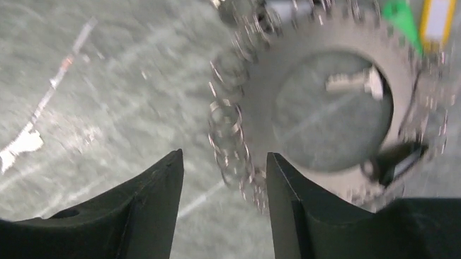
A tool is carried from the keys at (355, 83) straight over to the yellow tag at (437, 8). Does it head right or left in the picture?
Answer:
right
If the keys at (355, 83) and the yellow tag at (437, 8) traded places, would the yellow tag at (437, 8) end up to the right or left of the keys at (355, 83)?
Answer:
left
Which way should the camera pan to push the green tag at (399, 13) out of the frame as quickly as possible: right or left?
Answer:
left
Hand placement for shoving the green tag at (399, 13) away from the gripper: left or right side of it, from the camera's view?
Answer:
left
